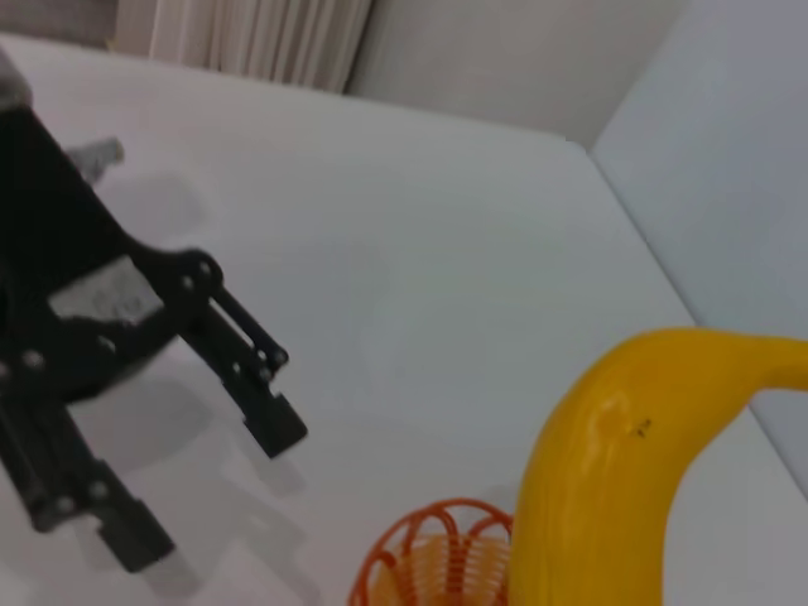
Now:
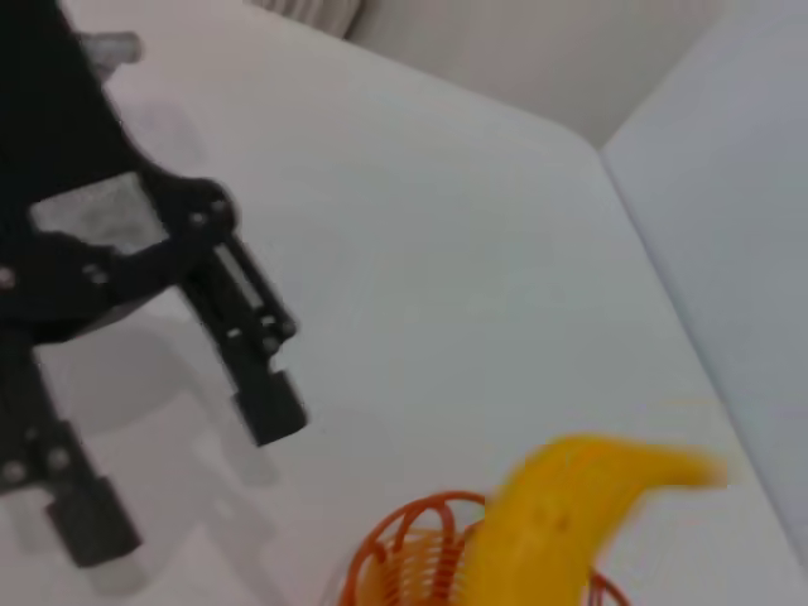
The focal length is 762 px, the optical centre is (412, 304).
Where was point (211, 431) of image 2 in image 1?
[239, 456]
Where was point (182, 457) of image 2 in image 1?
[216, 481]
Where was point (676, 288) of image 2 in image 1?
[672, 273]
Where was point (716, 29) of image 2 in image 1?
[684, 22]
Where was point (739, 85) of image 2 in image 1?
[709, 74]
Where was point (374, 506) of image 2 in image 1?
[387, 506]
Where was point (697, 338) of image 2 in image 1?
[696, 318]
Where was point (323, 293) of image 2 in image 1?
[330, 323]
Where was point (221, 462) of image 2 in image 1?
[250, 482]
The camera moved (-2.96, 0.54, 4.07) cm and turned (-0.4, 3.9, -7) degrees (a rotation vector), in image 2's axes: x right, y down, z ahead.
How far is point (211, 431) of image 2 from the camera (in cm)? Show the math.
In image 1: (239, 456)
Lens distortion: small
With the camera's turn undone = (239, 456) rotated by (0.4, -3.9, 7) degrees = (167, 428)
Parallax in x = 167 - 211 = -44 px
Pixels from centre = 167 - 412 = -245 px
Depth = (focal length * move right - pixels from centre * move ahead) / parallax = (762 * (-2.96) - (-245) * 4.07) / (-44) = (-2255.52 - (-997.15)) / (-44) = -1258.37 / (-44) = 28.6 cm
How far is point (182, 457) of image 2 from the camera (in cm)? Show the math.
In image 1: (216, 481)
Lens distortion: small
With the camera's turn undone = (216, 481) rotated by (0.4, -3.9, 7) degrees = (140, 450)
Parallax in x = 140 - 182 = -42 px
Pixels from centre = 140 - 412 = -272 px
Depth = (focal length * move right - pixels from centre * move ahead) / parallax = (762 * (-2.96) - (-272) * 4.07) / (-42) = (-2255.52 - (-1107.04)) / (-42) = -1148.48 / (-42) = 27.3 cm
